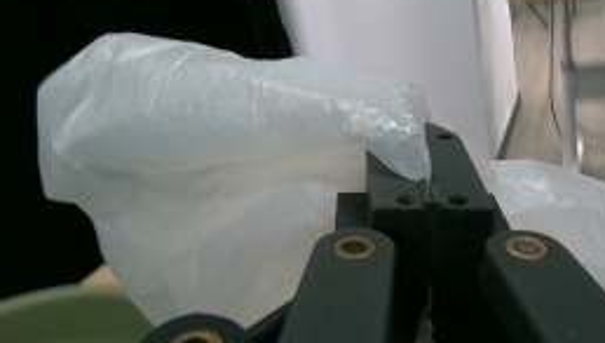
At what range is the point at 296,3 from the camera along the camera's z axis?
1.849 metres

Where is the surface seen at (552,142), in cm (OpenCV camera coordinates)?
(101.4, -11.6, 196.3)

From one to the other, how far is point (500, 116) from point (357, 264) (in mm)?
2062

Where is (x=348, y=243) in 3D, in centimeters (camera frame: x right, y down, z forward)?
(0.7, 1.0, 7.4)

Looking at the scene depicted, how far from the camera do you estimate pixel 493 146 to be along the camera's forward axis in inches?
72.82

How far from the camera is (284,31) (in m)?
1.888

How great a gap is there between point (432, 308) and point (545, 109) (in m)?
2.451

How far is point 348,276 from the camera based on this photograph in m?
0.066

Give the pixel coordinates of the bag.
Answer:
[221, 160]

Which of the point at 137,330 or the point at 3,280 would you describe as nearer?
the point at 137,330

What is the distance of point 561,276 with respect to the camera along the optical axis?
6.2 centimetres

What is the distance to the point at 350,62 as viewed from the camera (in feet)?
6.133

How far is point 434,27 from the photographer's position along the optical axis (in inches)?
66.42

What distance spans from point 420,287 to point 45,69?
1440 mm

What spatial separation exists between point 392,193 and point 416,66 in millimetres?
1779

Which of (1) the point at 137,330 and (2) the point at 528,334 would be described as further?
(1) the point at 137,330

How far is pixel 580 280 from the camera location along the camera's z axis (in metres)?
0.061

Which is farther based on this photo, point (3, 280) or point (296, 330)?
point (3, 280)
